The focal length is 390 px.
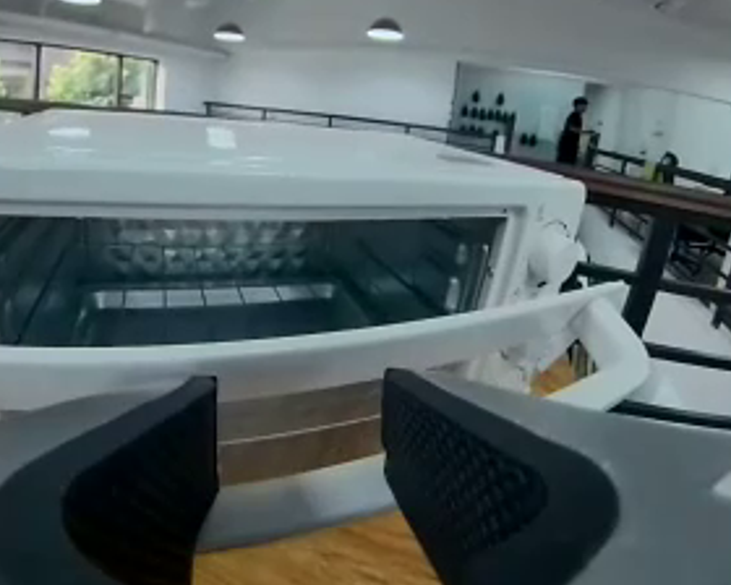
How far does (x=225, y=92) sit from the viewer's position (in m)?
5.560

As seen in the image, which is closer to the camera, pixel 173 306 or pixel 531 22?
pixel 173 306

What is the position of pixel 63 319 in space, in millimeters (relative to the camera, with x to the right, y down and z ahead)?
(-262, 39, 299)

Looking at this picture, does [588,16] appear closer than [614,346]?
No

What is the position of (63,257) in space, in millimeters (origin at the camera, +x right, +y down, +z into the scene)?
(-274, -17, 303)

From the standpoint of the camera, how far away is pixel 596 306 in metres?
0.193

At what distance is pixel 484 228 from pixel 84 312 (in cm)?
37.6

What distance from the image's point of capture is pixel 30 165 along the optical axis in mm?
123

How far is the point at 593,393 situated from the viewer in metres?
0.168

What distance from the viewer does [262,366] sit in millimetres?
131

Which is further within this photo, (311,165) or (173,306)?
(173,306)

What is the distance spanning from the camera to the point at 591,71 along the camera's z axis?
4.484m

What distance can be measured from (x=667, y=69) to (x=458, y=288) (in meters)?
6.381

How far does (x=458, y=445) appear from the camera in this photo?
0.090 m

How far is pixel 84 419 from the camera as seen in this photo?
0.074 meters

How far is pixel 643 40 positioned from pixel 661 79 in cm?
60.1

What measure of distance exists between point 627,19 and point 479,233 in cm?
613.9
